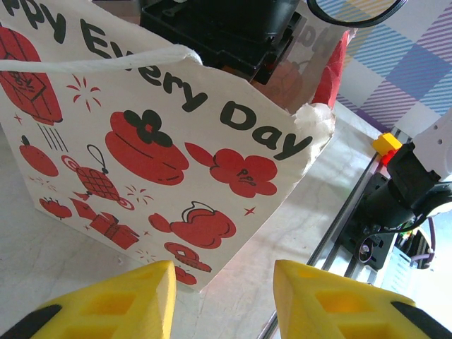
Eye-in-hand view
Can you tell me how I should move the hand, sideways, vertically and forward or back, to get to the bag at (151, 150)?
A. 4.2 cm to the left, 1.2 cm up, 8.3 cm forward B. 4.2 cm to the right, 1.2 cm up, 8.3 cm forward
A

